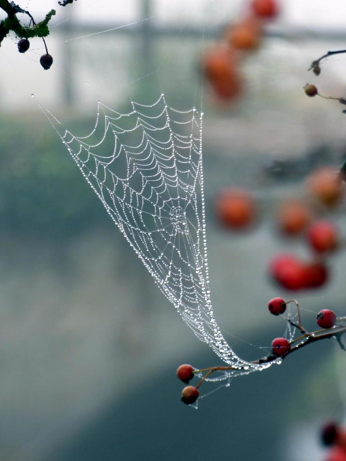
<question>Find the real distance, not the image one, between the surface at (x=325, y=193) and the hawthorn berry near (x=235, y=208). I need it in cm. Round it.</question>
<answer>About 4 cm.</answer>
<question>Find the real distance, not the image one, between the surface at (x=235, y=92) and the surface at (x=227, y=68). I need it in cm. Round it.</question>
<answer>About 1 cm.</answer>
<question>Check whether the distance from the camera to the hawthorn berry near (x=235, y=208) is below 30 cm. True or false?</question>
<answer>True.</answer>
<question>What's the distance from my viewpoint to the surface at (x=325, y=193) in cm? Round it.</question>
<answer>About 14 cm.</answer>
